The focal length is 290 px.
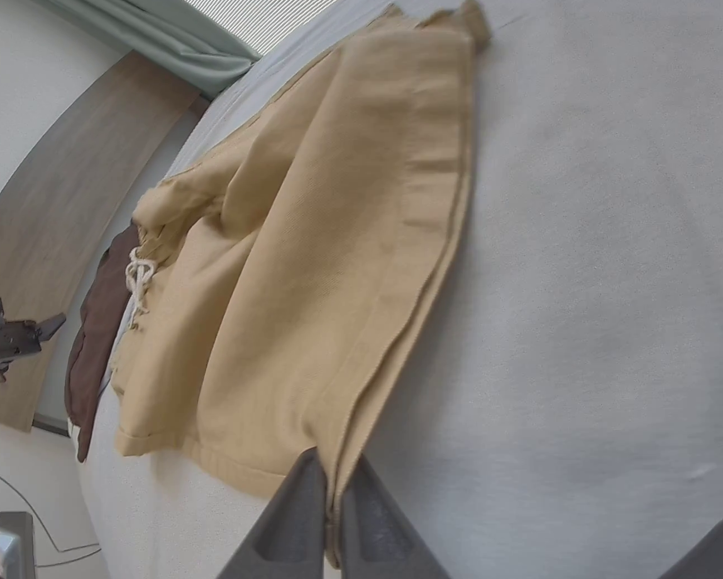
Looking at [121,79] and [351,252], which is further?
[121,79]

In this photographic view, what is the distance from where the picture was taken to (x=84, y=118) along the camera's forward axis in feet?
2.213

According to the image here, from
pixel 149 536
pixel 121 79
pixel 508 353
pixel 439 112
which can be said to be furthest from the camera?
pixel 121 79

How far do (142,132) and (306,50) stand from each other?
0.897 meters

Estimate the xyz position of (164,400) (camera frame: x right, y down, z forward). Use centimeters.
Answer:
(-10.9, 6.2, 13.2)

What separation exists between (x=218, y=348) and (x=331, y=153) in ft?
0.308

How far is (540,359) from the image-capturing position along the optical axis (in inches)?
2.63

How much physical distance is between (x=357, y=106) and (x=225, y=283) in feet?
0.358

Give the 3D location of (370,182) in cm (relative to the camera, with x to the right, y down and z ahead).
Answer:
(0.4, -4.0, 10.5)

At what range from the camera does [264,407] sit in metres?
0.107

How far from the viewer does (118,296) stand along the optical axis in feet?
1.182

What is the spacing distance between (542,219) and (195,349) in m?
0.167

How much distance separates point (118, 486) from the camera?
17.8 cm

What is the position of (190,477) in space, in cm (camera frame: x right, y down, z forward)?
(-9.2, 10.4, 12.4)

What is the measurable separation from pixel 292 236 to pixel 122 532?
0.288m

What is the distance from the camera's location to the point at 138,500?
147 mm

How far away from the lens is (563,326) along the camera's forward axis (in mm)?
66

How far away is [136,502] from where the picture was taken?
0.148 metres

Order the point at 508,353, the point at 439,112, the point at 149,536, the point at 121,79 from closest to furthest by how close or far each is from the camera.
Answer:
1. the point at 508,353
2. the point at 439,112
3. the point at 149,536
4. the point at 121,79

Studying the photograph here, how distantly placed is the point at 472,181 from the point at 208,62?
134.8 cm

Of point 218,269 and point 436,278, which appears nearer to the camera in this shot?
point 436,278

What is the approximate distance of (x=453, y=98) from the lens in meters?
0.100

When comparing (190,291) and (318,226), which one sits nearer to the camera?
(318,226)
